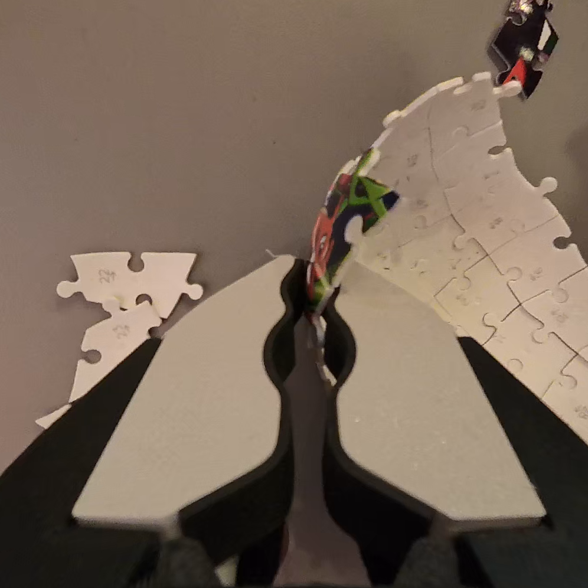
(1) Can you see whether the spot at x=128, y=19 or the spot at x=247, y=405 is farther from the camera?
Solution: the spot at x=128, y=19
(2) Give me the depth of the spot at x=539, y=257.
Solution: 6.8 in
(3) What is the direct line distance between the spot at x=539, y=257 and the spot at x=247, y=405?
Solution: 5.5 in
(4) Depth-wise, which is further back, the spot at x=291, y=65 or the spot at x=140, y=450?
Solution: the spot at x=291, y=65
